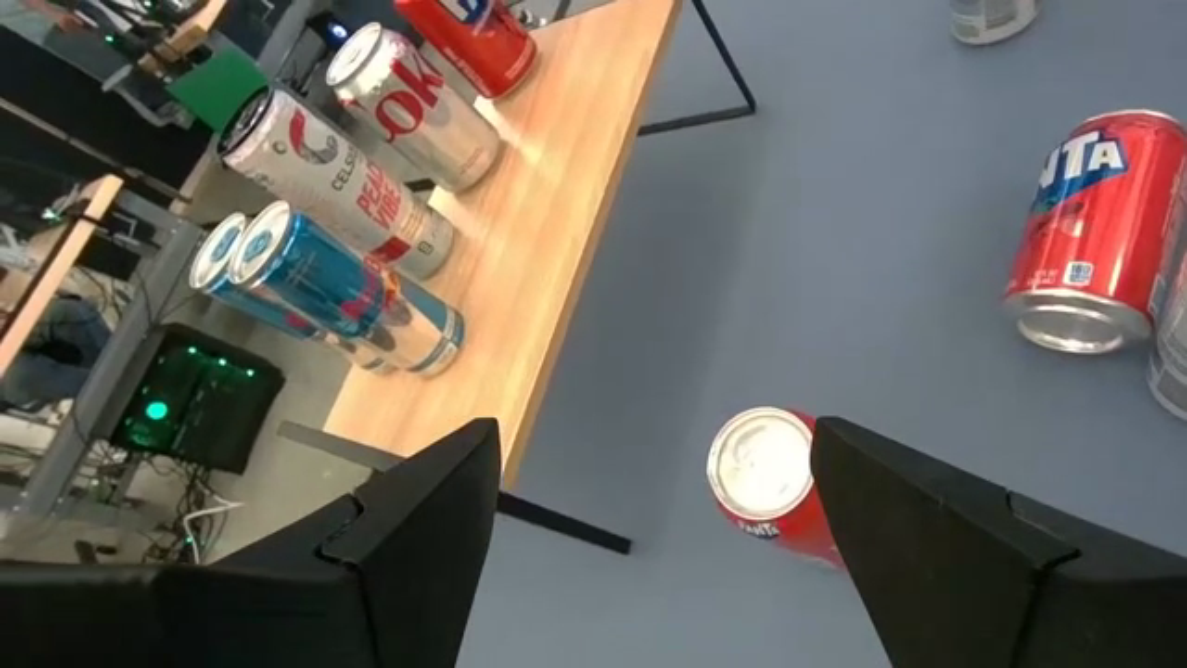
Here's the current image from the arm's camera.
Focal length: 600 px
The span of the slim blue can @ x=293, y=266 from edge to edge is 0.042 meters.
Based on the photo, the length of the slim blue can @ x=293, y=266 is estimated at 0.126 meters.
